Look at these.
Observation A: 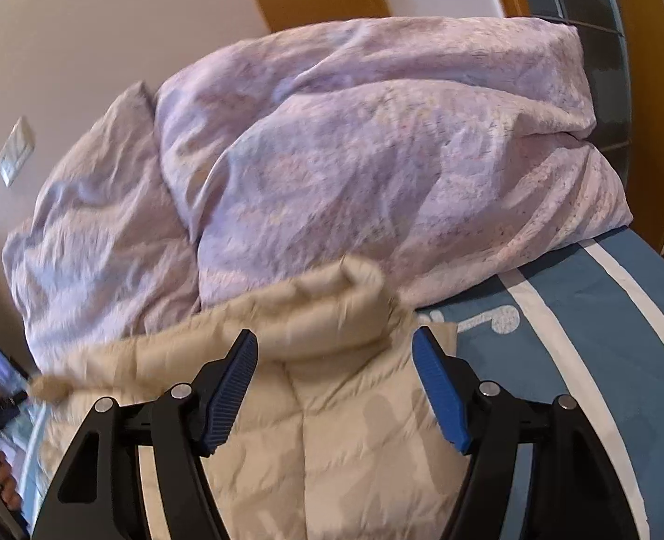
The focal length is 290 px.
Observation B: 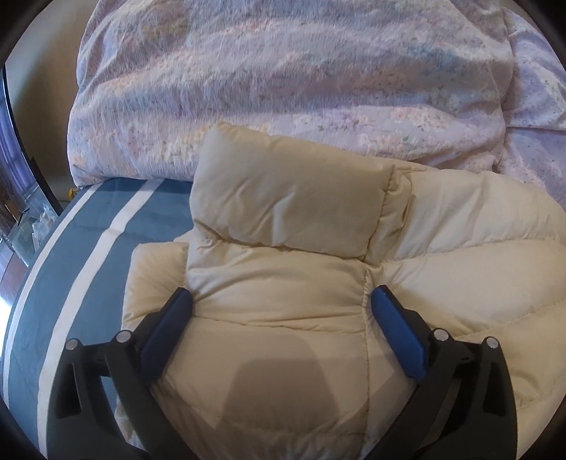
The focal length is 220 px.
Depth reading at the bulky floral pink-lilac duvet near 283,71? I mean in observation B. roughly 13.6 cm
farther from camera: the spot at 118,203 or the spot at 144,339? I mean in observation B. the spot at 118,203
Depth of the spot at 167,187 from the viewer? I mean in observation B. roughly 21.2 cm
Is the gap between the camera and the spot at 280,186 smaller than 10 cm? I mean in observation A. nope
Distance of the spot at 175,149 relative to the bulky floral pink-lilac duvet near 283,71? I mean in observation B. roughly 11.7 cm
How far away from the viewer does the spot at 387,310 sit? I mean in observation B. roughly 9.0 cm
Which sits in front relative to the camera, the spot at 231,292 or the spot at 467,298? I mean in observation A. the spot at 467,298
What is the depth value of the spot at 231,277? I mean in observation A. roughly 31.4 cm
